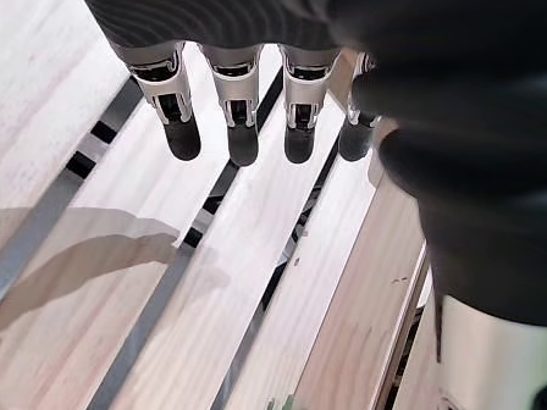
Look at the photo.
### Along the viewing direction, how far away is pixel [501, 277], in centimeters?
roughly 6.2 centimeters

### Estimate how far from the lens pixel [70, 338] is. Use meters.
roughly 0.195 meters

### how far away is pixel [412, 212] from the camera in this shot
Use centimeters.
roughly 33.0 centimeters

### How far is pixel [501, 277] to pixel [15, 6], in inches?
roughly 8.8 inches

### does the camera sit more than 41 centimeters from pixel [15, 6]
no

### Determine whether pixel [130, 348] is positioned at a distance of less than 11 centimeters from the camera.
no

